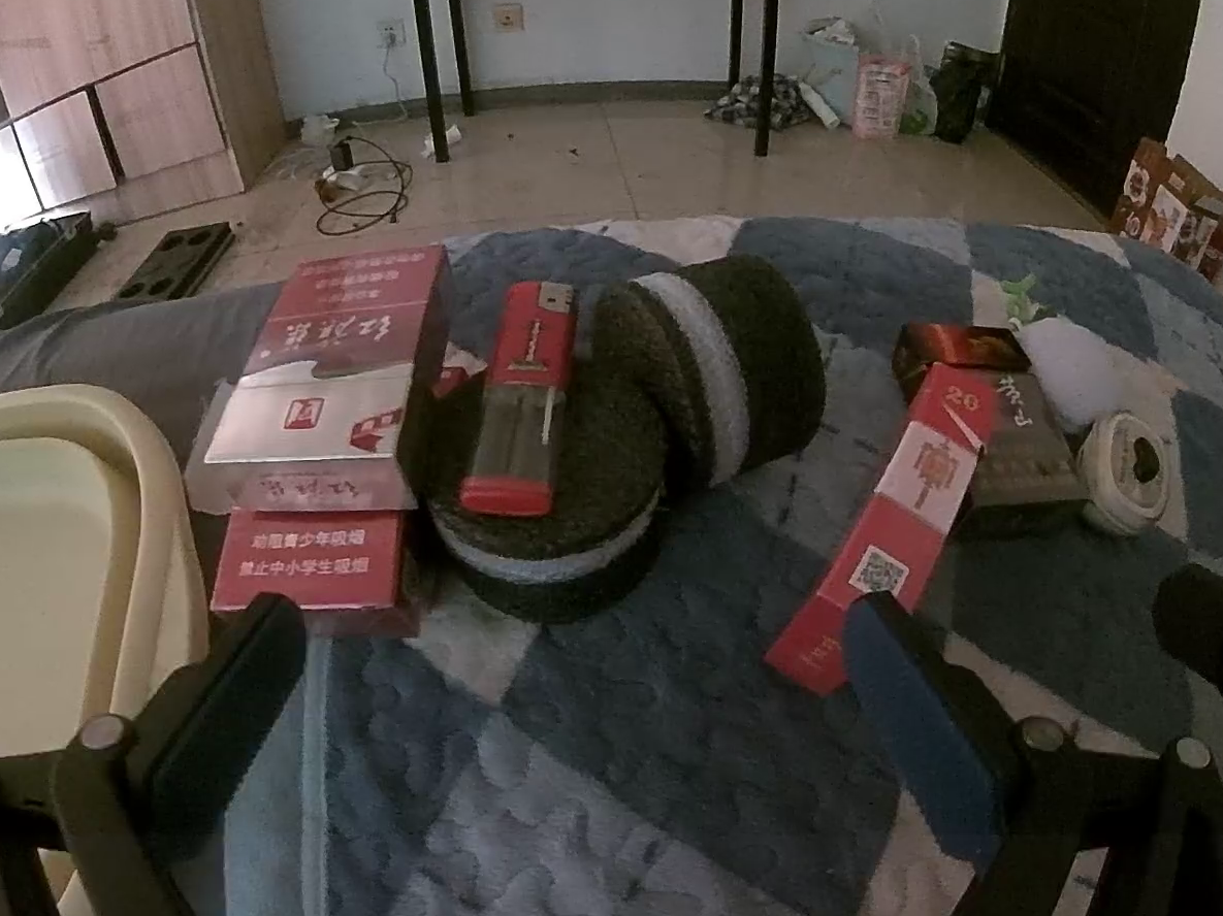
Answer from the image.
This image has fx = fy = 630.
where is the long red carton at [878, 532] relative to the red lighter at [522, 398] in camera left/right, up/down, forward/back terms?
a: left by 0.088 metres, then up by 0.033 metres, then back by 0.032 metres b: right by 0.088 metres, then down by 0.033 metres, then back by 0.032 metres c: right by 0.088 metres, then up by 0.033 metres, then back by 0.032 metres d: left by 0.088 metres, then down by 0.033 metres, then back by 0.032 metres
b
With an aperture of 0.01 metres, is the gripper wide enough for the red lighter?
a: No b: Yes
a
Which way across the photo must the dark rolled knit be dragged so that it reaches the long red carton at [878, 532]? Choose right or left.
a: right b: left
a
